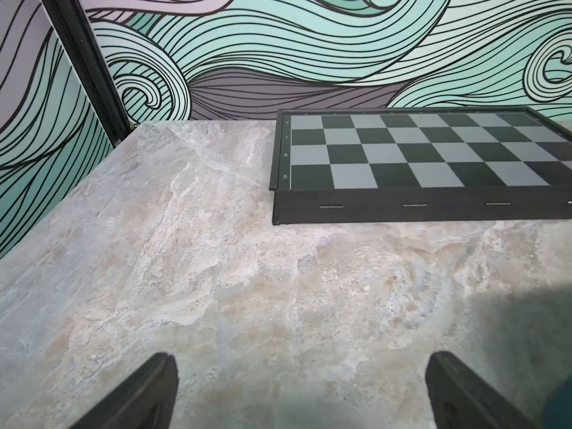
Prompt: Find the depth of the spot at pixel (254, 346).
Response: Around 0.179 m

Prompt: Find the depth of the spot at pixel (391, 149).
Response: Around 0.281 m

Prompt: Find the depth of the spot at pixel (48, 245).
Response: Around 0.258 m

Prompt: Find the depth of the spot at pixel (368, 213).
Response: Around 0.249 m

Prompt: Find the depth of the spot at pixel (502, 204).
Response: Around 0.235 m

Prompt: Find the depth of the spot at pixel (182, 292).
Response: Around 0.212 m

